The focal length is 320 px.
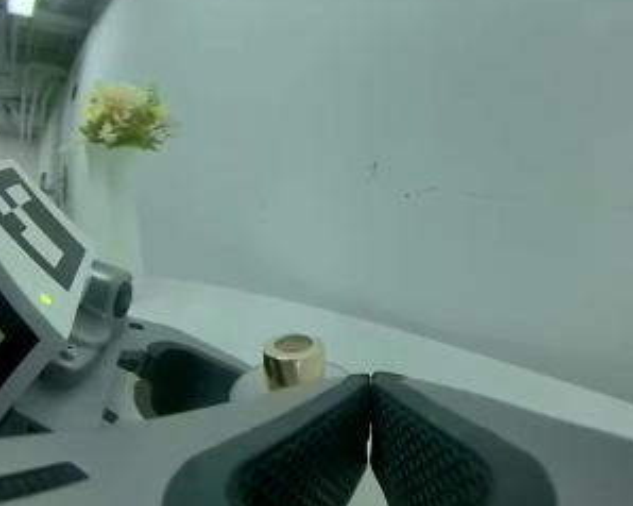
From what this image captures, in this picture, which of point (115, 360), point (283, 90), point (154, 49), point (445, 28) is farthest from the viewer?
point (154, 49)

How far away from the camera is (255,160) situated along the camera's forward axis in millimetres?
601

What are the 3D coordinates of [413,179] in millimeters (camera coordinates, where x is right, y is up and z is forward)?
(121, 92, 383)

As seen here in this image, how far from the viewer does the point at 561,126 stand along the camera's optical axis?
25.2 centimetres

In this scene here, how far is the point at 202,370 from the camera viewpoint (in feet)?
0.61

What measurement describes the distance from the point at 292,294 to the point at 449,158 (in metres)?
0.35

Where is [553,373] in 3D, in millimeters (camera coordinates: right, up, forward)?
(253, -144, 291)

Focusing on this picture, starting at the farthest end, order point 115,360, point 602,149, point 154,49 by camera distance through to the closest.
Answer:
1. point 154,49
2. point 602,149
3. point 115,360

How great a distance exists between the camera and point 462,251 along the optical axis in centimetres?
35.1

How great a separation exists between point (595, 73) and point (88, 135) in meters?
0.65

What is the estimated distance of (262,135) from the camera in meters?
0.58

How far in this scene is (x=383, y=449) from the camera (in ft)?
0.33

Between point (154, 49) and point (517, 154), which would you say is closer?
point (517, 154)

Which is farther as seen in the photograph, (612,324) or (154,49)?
(154,49)

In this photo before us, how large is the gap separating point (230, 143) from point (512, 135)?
1.819ft

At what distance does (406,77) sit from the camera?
0.37 m

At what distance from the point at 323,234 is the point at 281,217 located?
0.10m

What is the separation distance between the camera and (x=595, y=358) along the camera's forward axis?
0.26 metres

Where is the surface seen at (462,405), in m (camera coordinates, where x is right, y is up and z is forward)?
(0.040, -0.045, 0.084)

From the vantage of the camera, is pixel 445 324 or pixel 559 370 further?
pixel 445 324

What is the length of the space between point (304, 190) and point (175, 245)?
523 mm

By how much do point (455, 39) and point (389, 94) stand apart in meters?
0.11

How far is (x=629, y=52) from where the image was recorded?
7.28 inches
